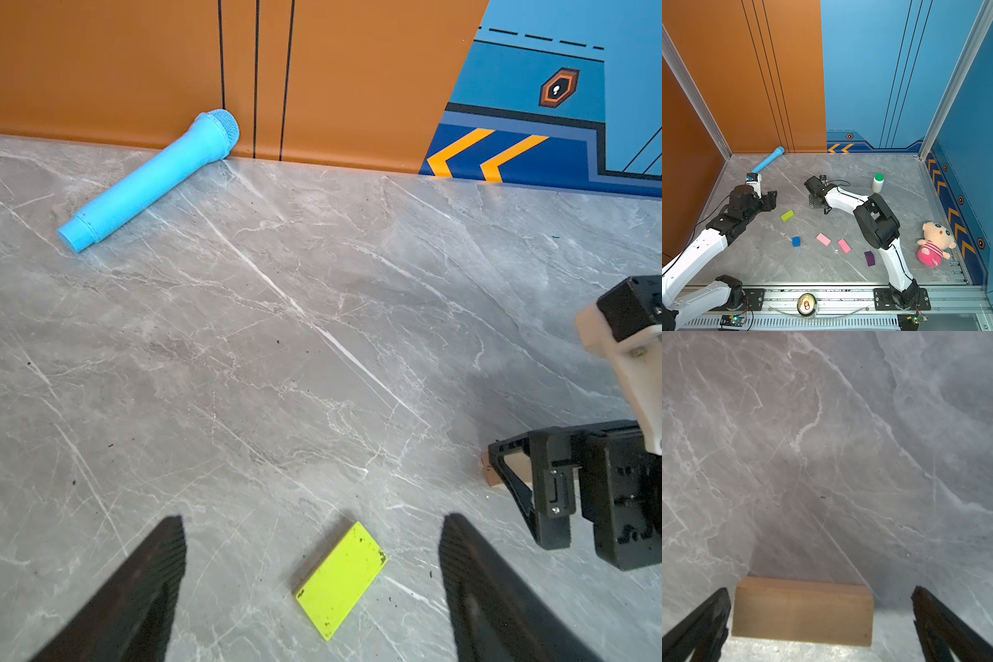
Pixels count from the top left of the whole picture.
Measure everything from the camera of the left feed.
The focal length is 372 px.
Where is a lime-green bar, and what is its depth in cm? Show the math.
Position in the image: (341, 578)
Edge pixels: (320, 563), (361, 596)
Size in pixels = √((361 − 320)² + (596 − 563)²) = 53 px
Real size ≈ 3.2 cm
Distance = focal length × real size / size in pixels = 372 × 3.2 / 53 = 22.5 cm
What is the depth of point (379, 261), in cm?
41.4
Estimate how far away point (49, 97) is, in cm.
42.6
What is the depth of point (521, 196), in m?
0.521
